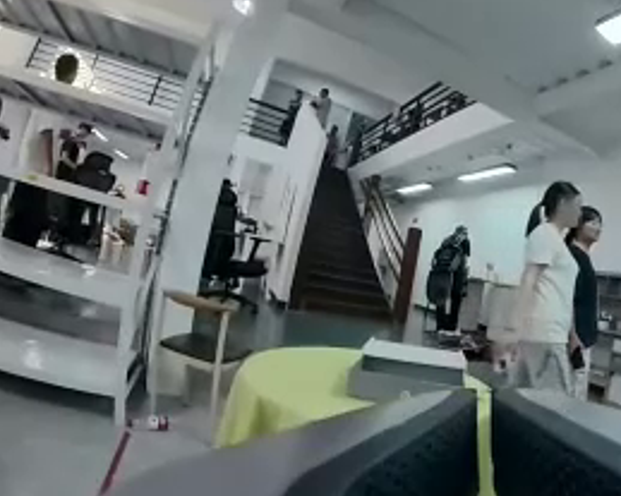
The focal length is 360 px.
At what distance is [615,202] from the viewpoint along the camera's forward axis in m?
2.763

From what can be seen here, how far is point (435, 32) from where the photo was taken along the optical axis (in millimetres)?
2456

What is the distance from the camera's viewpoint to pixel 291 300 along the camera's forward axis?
13.795ft

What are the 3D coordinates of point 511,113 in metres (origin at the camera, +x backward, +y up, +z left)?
(-2.719, 1.212, -1.688)

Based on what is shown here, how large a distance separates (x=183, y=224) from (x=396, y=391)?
1846mm

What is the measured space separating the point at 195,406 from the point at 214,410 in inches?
16.83

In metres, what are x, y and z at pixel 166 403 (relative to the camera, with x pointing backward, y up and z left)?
(-2.101, -0.841, 0.835)

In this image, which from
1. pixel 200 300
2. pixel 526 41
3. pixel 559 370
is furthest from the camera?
pixel 526 41

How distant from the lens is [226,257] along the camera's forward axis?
11.638 feet

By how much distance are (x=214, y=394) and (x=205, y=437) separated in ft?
0.849

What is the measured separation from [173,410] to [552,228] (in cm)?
216.6

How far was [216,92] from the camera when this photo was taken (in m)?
2.262

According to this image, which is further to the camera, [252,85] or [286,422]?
[252,85]

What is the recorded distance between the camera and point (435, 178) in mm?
5443

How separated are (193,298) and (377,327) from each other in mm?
2591

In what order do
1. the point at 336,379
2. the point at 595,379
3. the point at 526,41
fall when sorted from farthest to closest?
the point at 595,379
the point at 526,41
the point at 336,379

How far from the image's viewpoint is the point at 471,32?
2.274 meters

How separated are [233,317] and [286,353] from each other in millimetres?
2367

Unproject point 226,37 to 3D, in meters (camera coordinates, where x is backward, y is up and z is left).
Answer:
(-6.538, 3.748, 1.785)

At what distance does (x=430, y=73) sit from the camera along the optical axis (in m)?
2.605

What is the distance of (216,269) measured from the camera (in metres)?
3.488

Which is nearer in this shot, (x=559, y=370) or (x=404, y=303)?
(x=559, y=370)

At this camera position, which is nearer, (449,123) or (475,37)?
(475,37)
